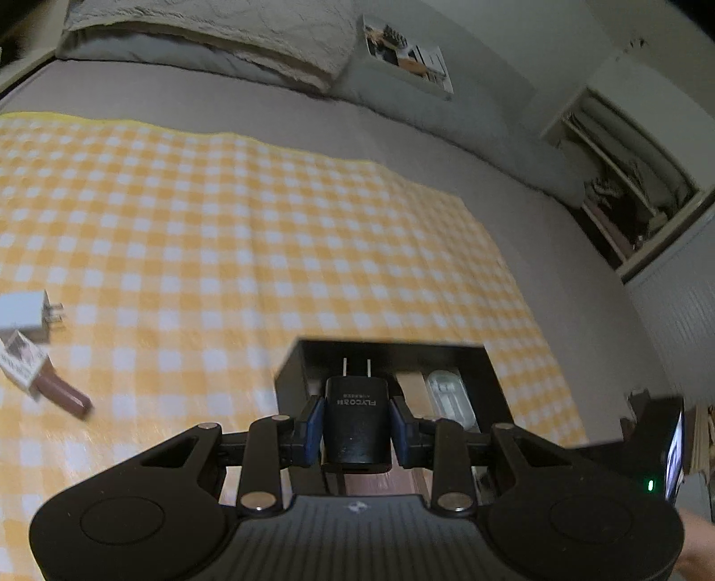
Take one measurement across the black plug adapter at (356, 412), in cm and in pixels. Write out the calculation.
Physical size ≈ 4.3 cm
Edge pixels: (356, 375), (356, 473)
Apparent size = 473 - 375 = 98 px
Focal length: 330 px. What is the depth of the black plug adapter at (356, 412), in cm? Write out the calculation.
Depth = focal length · physical size / apparent size = 330 · 4.3 / 98 = 14.5 cm
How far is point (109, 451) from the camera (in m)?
0.173
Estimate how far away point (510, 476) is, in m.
0.071
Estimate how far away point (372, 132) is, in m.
0.705
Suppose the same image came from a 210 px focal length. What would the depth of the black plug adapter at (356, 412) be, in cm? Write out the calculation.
Depth = focal length · physical size / apparent size = 210 · 4.3 / 98 = 9.2 cm
